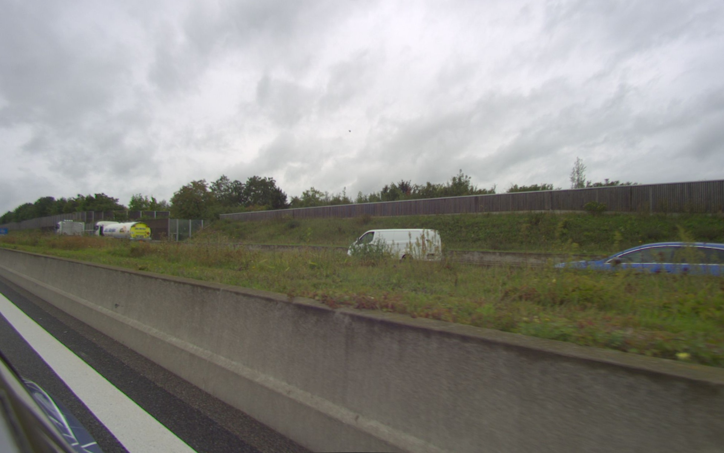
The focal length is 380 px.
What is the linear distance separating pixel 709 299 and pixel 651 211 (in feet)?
89.0

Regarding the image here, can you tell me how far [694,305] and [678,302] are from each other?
239 millimetres

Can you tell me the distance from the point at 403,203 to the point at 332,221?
29.4 feet

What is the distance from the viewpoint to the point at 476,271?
593cm

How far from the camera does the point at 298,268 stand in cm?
690

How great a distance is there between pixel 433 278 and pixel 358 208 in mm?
35931

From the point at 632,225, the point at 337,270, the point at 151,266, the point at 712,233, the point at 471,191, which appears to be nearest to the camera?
the point at 337,270

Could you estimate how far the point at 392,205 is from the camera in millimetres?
38182

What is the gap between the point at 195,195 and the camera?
68.5 m

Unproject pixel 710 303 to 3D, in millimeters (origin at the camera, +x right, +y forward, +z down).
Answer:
(2733, 2906, 589)

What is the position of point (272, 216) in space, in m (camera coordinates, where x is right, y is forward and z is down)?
(-11.84, 52.81, -1.25)

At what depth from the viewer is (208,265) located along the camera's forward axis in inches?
291

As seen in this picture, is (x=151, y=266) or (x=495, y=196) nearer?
(x=151, y=266)

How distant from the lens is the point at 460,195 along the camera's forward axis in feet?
115

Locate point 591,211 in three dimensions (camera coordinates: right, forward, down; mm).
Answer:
(16620, 26625, -924)

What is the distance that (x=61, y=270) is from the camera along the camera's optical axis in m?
7.90

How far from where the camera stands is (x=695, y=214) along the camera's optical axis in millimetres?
22984

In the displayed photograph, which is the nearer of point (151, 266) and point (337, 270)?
point (337, 270)

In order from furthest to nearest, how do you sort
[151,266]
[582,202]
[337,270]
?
[582,202] > [151,266] > [337,270]

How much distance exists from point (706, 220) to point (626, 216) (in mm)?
3832

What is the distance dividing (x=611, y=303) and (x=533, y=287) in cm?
119

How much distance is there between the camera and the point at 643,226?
23063 mm

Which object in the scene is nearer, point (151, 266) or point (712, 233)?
point (151, 266)
